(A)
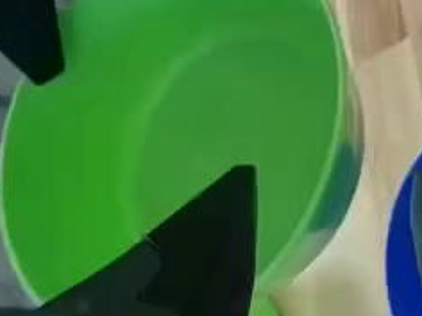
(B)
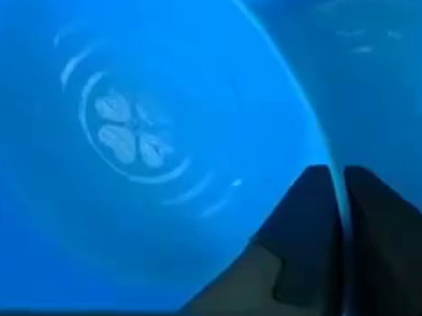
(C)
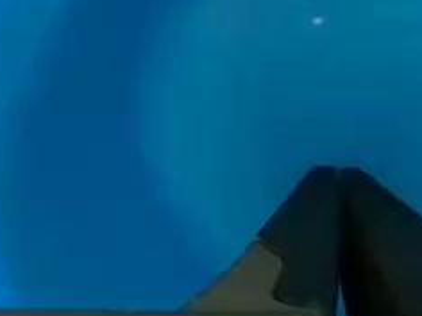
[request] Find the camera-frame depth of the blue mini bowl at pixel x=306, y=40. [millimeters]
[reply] 123 millimeters
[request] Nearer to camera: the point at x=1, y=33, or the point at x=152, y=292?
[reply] The point at x=1, y=33
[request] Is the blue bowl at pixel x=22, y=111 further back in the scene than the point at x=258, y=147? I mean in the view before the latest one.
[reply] Yes
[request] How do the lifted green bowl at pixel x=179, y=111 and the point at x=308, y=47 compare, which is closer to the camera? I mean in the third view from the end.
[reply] The point at x=308, y=47
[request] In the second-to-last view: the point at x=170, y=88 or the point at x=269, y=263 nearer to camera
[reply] The point at x=269, y=263
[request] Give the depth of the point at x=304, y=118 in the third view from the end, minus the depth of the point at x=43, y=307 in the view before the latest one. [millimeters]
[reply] 24 millimeters
